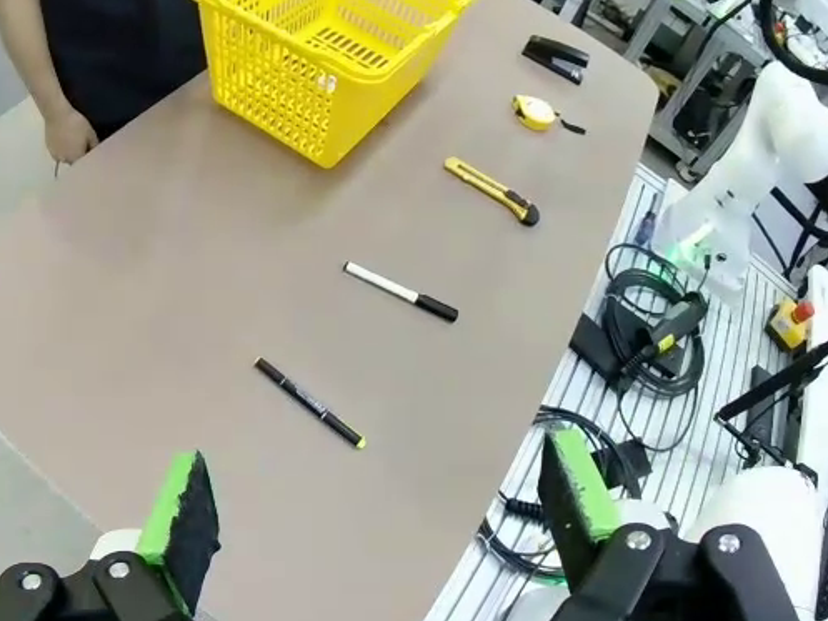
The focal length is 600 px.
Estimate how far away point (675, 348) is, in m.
0.88
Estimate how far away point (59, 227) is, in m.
0.62
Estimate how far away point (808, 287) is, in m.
1.00
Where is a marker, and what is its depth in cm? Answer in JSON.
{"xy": [262, 363], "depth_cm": 58.3}
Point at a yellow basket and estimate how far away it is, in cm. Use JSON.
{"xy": [332, 14], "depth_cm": 89.2}
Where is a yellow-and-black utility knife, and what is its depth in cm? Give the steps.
Location: (498, 192)
Edges: (449, 158), (537, 221)
Size in the image = √((537 − 449)² + (221 − 158)²) = 108 px
Physical size ≈ 14.4 cm
Distance = focal length × physical size / size in the image = 600 × 14.4 / 108 = 80.0 cm
